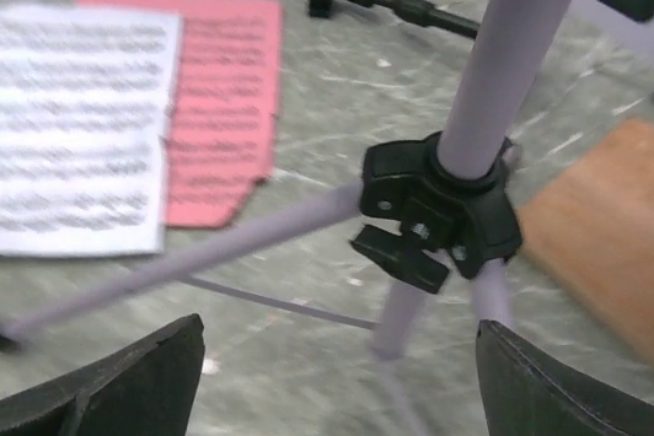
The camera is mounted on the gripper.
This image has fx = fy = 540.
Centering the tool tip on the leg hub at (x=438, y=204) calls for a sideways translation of 3.3 cm right.
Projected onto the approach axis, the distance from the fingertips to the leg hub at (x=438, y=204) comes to 5.0 cm.
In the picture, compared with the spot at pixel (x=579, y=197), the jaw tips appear lower.
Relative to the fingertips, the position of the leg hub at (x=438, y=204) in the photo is higher.
